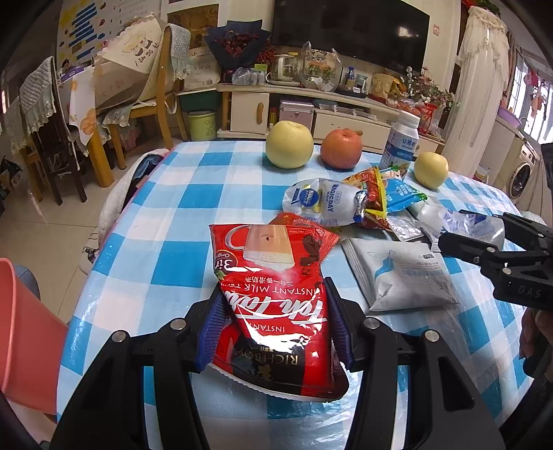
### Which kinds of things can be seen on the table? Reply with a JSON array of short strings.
["red packet", "silver packet", "small snack packets", "round fruit", "bottle"]

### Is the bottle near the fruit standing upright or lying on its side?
Standing upright

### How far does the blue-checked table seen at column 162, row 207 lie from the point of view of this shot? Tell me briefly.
25.2 centimeters from the camera.

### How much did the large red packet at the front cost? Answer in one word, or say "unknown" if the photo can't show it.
Unknown

